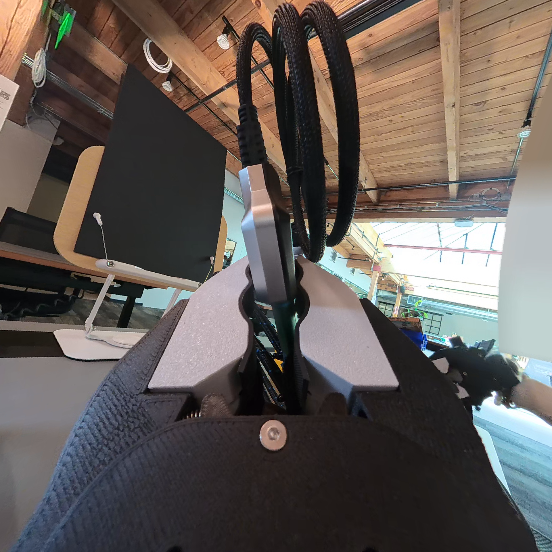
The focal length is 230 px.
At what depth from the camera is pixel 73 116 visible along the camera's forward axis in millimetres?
4580

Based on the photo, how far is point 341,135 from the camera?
3.17 inches

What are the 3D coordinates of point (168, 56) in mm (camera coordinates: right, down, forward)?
(-1190, -2427, 2560)

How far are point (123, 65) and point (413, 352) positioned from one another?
15.696ft

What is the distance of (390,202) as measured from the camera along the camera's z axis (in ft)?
14.84

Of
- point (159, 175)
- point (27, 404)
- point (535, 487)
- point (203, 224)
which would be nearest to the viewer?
point (27, 404)

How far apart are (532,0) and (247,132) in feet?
10.25

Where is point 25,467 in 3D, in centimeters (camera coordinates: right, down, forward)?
(-19.9, 15.1, 18.3)

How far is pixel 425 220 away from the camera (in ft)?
13.51

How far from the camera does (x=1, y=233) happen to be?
1660mm

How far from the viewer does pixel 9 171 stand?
4681 millimetres

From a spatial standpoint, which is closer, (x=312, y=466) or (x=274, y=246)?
(x=312, y=466)

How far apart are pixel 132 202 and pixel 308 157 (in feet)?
1.62

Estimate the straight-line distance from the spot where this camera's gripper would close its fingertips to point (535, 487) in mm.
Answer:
3006

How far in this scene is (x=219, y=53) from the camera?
272.8cm

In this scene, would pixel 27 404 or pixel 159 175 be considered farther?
pixel 159 175

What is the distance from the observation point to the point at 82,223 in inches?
15.50

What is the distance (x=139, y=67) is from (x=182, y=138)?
4.05 metres

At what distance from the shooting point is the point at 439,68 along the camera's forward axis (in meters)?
2.27

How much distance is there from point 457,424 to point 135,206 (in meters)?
0.55

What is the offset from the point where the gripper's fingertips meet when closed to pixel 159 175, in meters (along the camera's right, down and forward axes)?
(-0.259, -0.216, 0.375)

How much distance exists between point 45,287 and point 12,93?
1503 mm

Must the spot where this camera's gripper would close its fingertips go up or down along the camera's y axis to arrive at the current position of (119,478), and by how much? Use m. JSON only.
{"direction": "down", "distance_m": 0.048}

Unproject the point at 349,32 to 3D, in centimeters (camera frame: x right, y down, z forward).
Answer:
(57.2, -189.8, 180.2)

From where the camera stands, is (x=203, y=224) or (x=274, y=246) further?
(x=203, y=224)

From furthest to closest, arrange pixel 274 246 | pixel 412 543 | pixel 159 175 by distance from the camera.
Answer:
pixel 159 175 → pixel 274 246 → pixel 412 543

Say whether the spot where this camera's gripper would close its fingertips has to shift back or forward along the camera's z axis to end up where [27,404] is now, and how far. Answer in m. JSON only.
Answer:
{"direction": "forward", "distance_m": 0.105}
